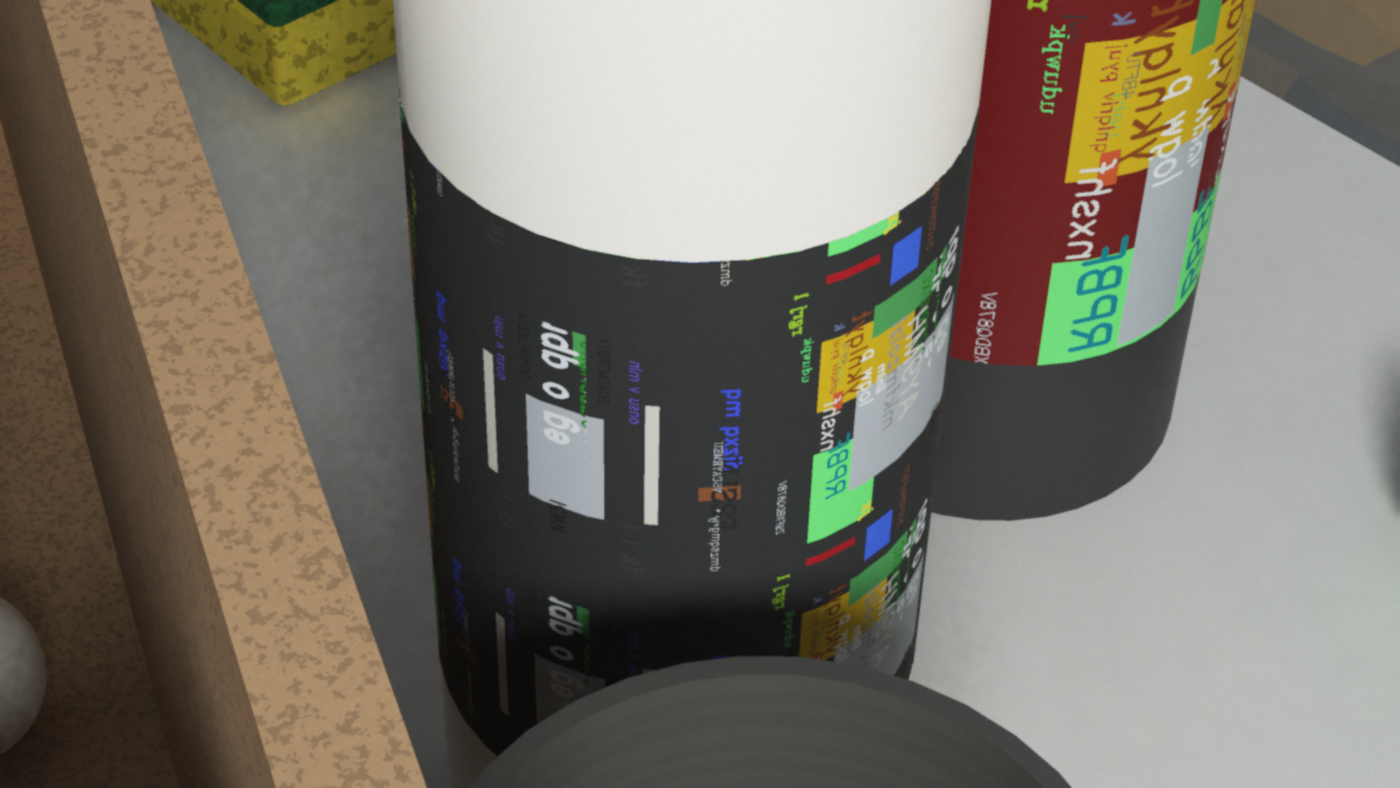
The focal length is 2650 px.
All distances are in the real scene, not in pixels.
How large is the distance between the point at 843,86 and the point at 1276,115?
30.5cm

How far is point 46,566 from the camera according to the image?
48.0 cm

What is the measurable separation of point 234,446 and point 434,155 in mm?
74

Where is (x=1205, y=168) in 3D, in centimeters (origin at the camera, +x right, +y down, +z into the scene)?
(8.7, -3.9, 45.9)

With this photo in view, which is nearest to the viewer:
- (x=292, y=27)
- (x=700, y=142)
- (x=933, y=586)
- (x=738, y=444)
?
(x=700, y=142)

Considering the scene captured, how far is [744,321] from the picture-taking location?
0.328 m

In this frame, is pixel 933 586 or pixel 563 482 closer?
pixel 563 482

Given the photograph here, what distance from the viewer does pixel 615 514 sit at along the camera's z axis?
0.352 metres

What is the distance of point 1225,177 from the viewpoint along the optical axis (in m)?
0.574

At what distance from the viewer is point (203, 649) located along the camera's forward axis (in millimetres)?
294

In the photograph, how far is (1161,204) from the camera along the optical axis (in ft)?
1.488

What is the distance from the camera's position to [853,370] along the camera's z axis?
342 mm

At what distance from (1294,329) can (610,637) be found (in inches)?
8.66

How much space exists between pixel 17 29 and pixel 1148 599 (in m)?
0.224

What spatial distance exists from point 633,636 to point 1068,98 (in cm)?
12.3

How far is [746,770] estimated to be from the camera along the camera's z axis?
342mm

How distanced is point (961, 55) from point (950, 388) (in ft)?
0.524

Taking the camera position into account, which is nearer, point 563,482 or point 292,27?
point 563,482

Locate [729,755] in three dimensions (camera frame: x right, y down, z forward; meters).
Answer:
(0.004, 0.046, 0.340)

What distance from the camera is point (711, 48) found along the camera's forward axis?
29.9 cm

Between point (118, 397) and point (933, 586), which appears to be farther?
point (933, 586)

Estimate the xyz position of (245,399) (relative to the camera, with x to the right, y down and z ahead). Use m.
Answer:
(-0.047, 0.001, 0.273)

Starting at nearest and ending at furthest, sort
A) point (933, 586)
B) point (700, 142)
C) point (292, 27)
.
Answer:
point (700, 142) → point (933, 586) → point (292, 27)
